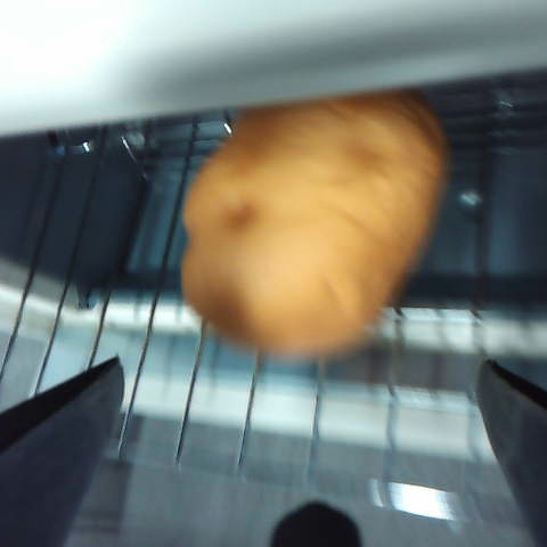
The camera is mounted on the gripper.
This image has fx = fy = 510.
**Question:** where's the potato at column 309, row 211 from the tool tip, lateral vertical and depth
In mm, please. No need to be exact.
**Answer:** left 0 millimetres, up 42 millimetres and forward 1 millimetre

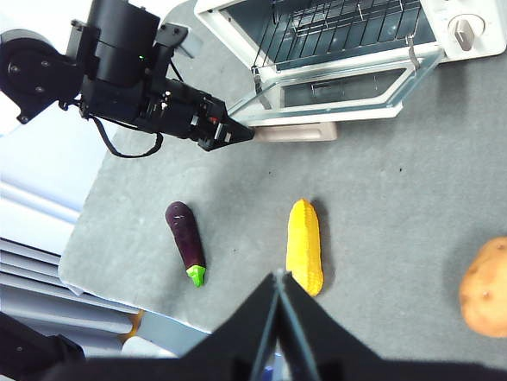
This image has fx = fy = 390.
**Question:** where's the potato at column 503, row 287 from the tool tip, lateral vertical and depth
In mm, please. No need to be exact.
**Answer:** right 189 millimetres, down 113 millimetres and forward 171 millimetres

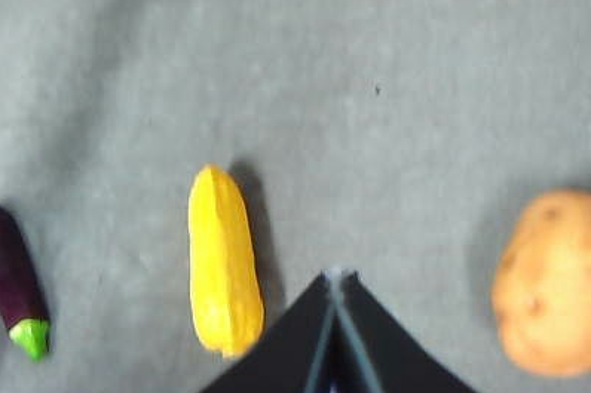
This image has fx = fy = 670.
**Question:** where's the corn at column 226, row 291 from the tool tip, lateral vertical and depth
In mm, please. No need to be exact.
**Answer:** left 74 millimetres, down 163 millimetres and forward 256 millimetres

